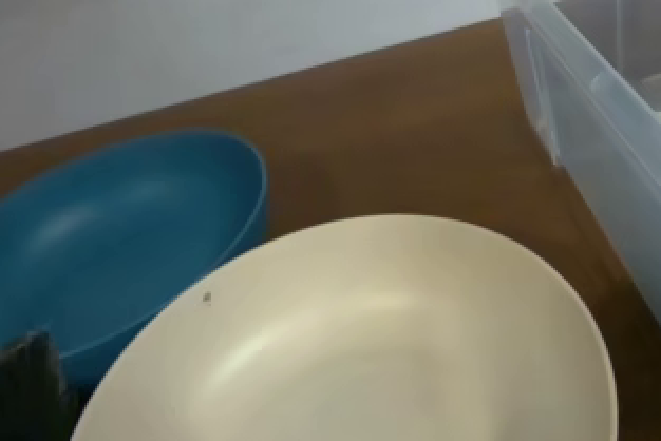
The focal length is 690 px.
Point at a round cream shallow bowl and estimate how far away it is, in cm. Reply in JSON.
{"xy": [376, 366], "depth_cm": 31.3}
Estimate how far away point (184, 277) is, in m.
0.405
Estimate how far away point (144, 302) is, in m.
0.394
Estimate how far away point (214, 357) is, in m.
0.311
